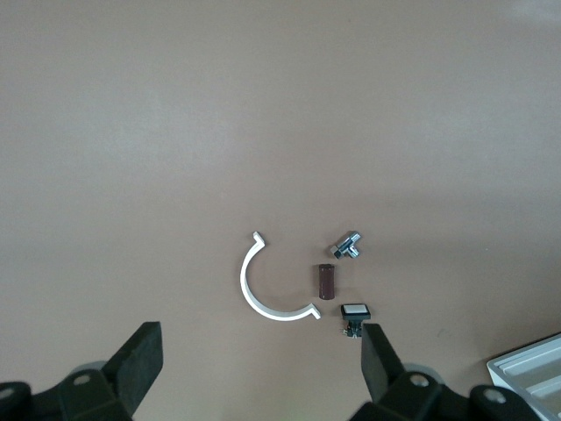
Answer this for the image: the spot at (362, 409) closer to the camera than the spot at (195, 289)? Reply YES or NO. YES
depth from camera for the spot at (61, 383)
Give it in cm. 10.2
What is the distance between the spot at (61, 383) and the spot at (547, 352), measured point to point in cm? 81.1
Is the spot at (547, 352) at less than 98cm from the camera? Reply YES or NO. YES
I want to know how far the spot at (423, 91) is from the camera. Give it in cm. 59.5
